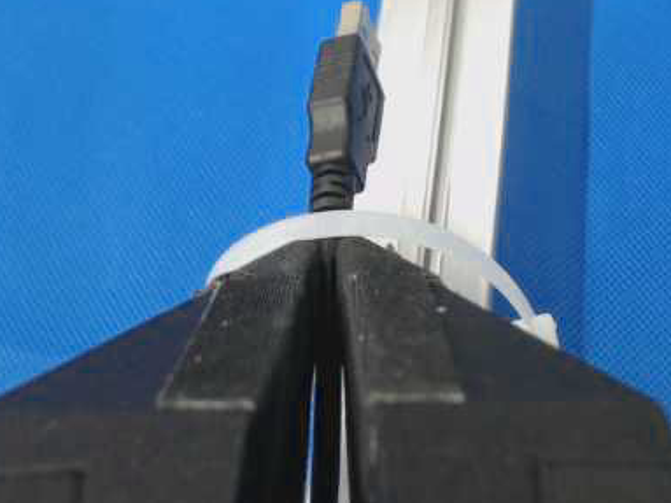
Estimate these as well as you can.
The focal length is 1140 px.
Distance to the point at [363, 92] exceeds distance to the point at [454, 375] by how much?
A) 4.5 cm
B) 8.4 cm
B) 8.4 cm
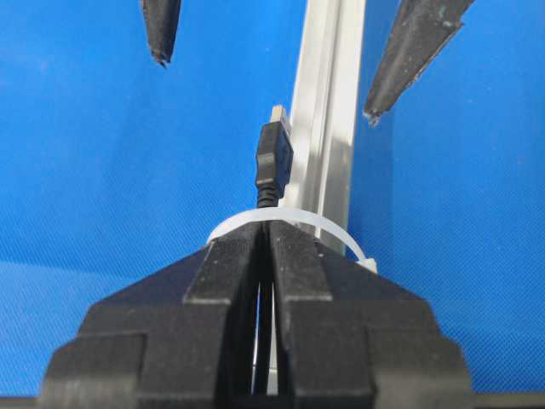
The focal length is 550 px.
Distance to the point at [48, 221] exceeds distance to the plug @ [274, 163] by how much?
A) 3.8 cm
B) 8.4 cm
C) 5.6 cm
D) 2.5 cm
B) 8.4 cm
